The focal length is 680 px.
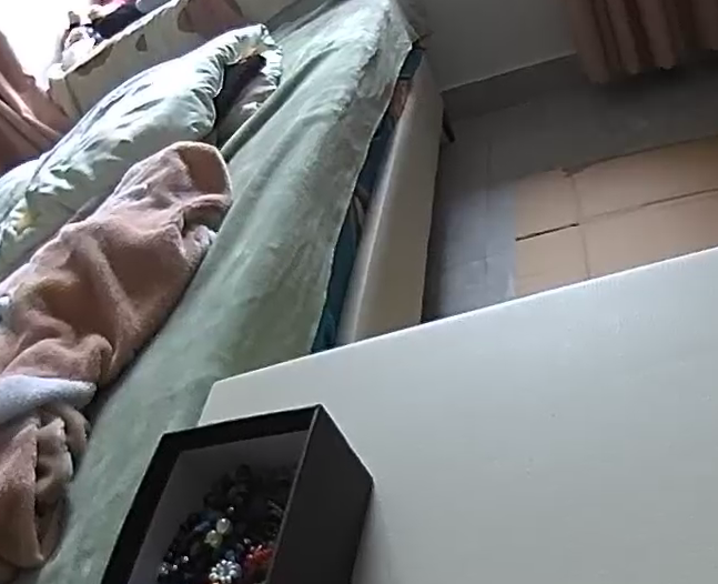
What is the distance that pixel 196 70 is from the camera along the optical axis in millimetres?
1027

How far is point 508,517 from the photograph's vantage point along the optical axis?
28.8 cm

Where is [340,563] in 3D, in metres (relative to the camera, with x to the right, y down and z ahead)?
(-0.011, 0.122, 0.295)

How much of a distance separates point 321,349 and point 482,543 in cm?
45.4

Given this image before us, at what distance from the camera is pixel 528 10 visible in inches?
65.60

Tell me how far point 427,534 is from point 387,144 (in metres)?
0.983

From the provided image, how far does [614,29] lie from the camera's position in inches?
59.12

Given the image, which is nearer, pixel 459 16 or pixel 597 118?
pixel 597 118

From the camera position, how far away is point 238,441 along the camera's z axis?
1.137ft

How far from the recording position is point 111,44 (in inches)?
74.52

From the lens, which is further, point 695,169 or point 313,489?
point 695,169

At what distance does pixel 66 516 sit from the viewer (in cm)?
45.5

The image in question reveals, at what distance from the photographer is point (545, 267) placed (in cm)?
118.3

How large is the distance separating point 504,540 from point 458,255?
107.7 cm

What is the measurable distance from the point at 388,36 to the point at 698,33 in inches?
31.32

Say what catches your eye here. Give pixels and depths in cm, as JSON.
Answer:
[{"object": "box", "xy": [305, 580], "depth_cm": 26.8}]

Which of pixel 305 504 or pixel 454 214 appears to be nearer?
pixel 305 504

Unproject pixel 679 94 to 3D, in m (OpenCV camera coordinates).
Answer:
(0.748, -0.512, 1.497)
